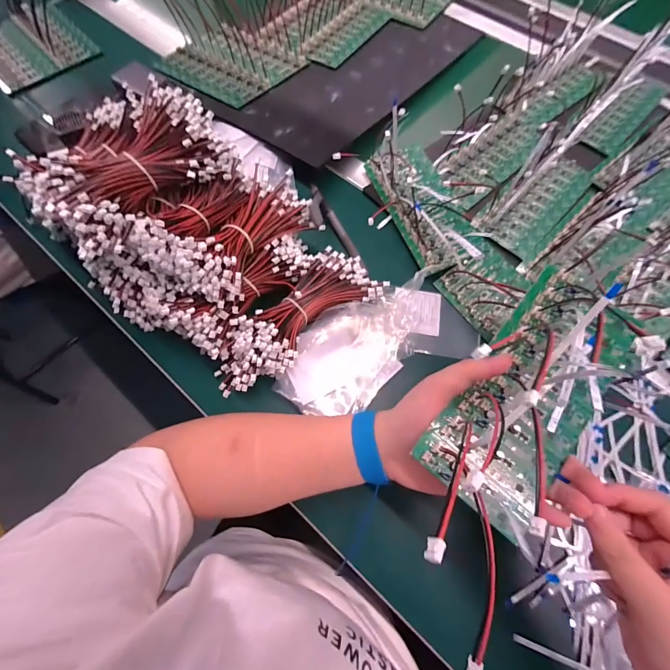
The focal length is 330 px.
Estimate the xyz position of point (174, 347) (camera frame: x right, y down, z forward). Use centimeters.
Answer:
(-18.4, 1.4, 37.7)

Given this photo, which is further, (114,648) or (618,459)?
(618,459)

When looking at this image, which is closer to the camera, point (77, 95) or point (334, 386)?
point (334, 386)

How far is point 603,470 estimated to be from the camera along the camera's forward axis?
325 mm

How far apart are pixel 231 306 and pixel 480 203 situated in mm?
349

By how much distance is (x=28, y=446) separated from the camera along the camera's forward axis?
100.6 cm

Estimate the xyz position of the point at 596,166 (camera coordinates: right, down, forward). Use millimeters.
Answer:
(370, -238, 466)

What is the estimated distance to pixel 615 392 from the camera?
354 millimetres

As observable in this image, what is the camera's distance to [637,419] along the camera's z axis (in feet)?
1.12

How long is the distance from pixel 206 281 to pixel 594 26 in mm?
702

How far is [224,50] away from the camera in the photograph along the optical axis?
1.641 feet

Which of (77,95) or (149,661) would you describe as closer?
(149,661)

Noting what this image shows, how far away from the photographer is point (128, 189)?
0.30 meters

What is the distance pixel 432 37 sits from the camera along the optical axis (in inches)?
22.69

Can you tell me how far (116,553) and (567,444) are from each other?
29.3 centimetres

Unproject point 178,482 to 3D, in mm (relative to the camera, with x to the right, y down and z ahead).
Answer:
(-128, 121, 270)

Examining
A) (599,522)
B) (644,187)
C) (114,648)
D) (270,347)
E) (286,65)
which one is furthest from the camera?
(286,65)

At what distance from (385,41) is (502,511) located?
28.20 inches

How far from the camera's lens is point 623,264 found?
406 mm

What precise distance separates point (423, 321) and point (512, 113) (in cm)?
35.1

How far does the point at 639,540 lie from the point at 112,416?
133.7 cm

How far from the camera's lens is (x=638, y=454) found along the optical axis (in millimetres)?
331

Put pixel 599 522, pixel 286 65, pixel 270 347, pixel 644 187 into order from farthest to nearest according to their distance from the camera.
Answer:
1. pixel 286 65
2. pixel 644 187
3. pixel 270 347
4. pixel 599 522
